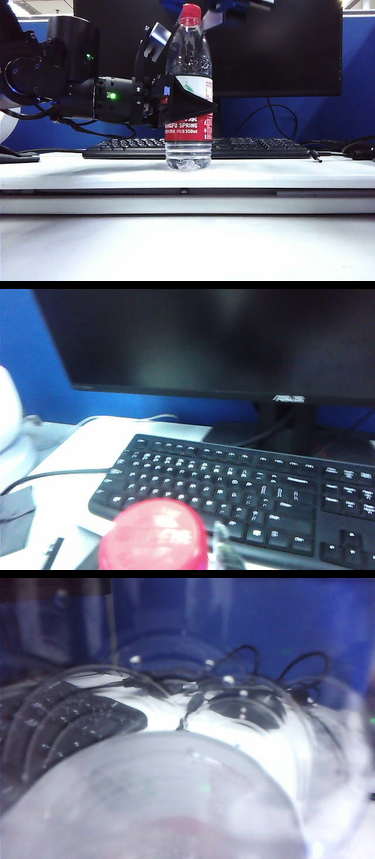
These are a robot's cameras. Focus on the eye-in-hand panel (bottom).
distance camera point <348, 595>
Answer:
46.5 centimetres
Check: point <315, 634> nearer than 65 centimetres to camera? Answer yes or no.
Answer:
Yes
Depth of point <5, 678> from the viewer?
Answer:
44.1 centimetres
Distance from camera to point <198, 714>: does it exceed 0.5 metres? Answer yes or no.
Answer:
No
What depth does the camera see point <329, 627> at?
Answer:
49.3 centimetres
